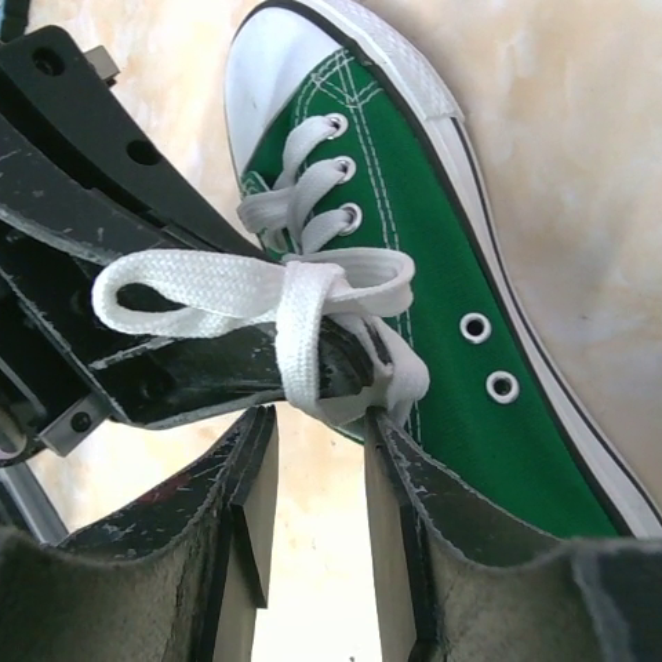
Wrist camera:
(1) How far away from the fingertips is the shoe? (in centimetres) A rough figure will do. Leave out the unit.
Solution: 8
